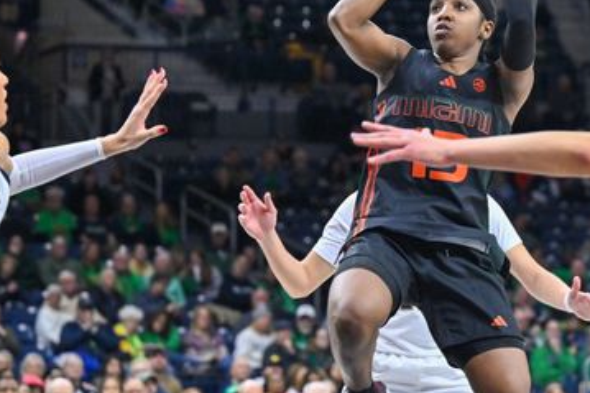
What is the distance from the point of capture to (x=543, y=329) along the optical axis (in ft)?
64.6

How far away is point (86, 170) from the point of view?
71.2ft

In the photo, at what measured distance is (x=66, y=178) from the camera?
22.4 m

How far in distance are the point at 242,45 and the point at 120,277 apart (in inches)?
333

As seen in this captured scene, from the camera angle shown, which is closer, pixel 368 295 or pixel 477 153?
pixel 477 153

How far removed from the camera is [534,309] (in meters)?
21.0

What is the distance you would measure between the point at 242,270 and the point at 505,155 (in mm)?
15721

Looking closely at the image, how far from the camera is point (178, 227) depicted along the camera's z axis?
22025 millimetres

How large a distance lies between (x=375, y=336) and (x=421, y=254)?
1.31 ft

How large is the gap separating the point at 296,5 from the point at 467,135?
70.6ft

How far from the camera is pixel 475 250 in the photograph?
6.76 m

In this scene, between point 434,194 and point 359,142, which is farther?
point 434,194

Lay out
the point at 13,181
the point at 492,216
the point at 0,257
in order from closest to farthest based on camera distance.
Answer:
the point at 13,181 → the point at 492,216 → the point at 0,257

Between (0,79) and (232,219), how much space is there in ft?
53.1

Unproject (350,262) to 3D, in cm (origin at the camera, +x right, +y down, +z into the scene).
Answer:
(20, 24, 659)

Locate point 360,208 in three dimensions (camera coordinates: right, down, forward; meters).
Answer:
(0.25, 0.04, 6.87)

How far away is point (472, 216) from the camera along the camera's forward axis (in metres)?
6.79

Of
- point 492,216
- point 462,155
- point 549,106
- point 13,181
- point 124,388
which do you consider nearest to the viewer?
point 462,155

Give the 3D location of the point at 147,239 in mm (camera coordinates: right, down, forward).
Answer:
(-1737, 505, 21355)

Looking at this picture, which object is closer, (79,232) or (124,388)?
(124,388)

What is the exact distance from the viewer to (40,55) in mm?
26521

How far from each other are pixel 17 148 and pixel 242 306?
3.90 metres

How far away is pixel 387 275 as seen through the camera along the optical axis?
6.53 m
